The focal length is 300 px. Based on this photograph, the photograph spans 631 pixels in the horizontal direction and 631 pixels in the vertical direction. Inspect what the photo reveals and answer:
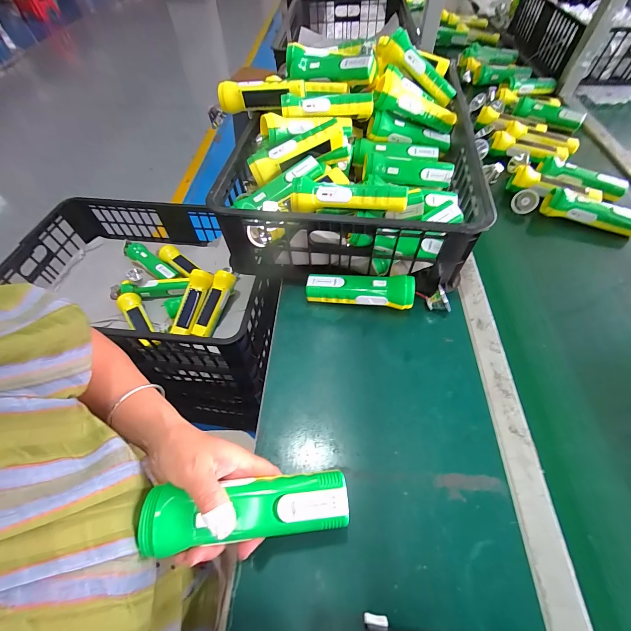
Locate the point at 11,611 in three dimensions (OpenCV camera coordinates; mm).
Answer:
(-156, 152, 153)

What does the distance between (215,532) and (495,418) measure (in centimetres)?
34.2

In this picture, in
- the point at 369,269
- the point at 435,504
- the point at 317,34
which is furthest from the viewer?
the point at 317,34

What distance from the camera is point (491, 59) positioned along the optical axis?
1048 millimetres

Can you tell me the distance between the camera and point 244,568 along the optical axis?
302mm

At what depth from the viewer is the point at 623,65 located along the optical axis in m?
0.919

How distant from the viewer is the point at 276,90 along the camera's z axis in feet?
1.827

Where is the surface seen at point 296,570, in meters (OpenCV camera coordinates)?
(-0.019, 0.256, 0.300)

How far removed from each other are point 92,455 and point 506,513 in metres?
0.402

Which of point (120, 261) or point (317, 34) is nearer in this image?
point (120, 261)

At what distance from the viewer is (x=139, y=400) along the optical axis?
29.6 cm

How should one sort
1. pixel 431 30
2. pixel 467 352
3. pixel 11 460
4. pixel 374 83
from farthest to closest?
pixel 431 30, pixel 374 83, pixel 467 352, pixel 11 460

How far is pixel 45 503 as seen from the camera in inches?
7.12

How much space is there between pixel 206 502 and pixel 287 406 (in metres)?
0.176

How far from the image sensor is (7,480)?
17.6cm

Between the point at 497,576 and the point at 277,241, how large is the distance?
48.7 centimetres

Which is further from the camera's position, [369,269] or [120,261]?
[120,261]

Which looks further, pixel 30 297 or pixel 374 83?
pixel 374 83

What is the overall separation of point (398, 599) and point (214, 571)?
21.1 cm

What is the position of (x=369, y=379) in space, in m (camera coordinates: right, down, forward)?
(0.074, 0.088, 0.408)

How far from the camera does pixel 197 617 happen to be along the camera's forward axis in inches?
12.17

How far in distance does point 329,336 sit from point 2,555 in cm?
35.8

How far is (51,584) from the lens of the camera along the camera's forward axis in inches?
6.78
